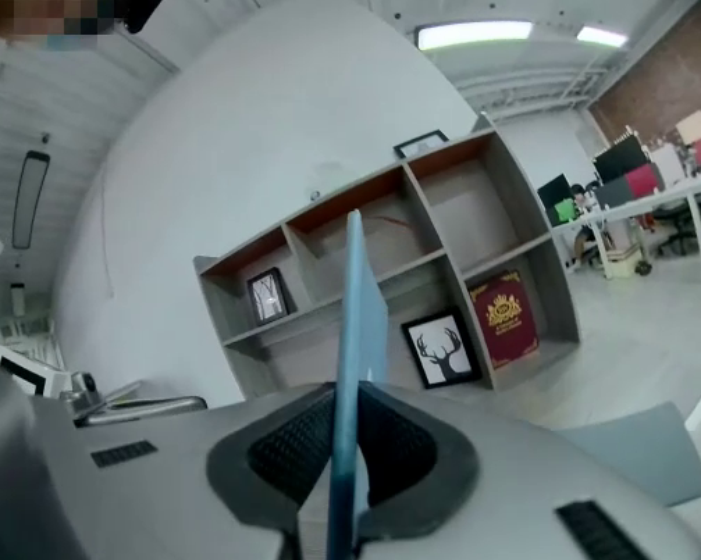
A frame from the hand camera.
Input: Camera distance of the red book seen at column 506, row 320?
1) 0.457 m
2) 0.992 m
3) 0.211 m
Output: 1
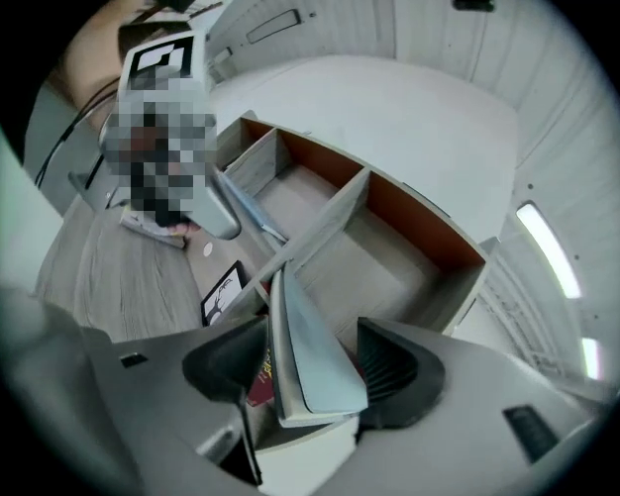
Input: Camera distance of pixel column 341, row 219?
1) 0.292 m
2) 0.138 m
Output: 1
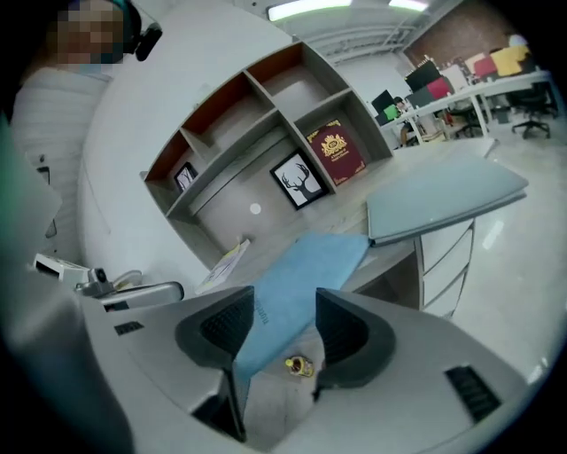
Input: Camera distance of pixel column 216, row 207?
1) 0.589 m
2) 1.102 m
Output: 1
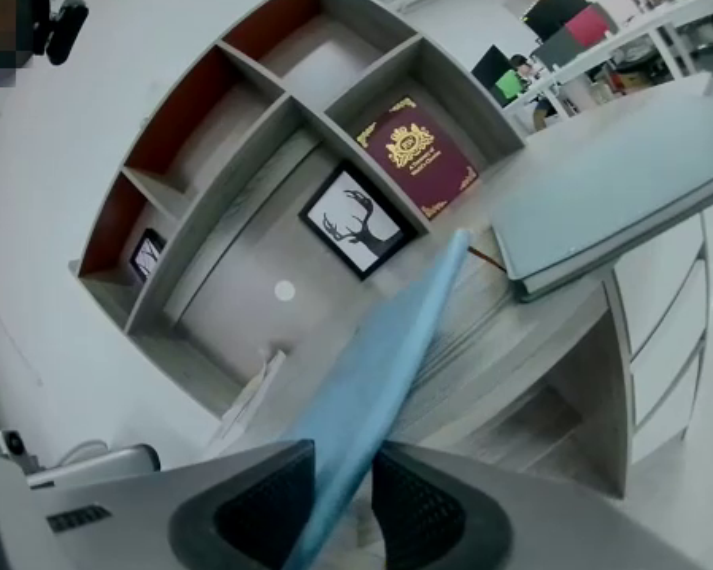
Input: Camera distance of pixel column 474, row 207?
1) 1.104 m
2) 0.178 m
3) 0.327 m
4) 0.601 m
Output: 3
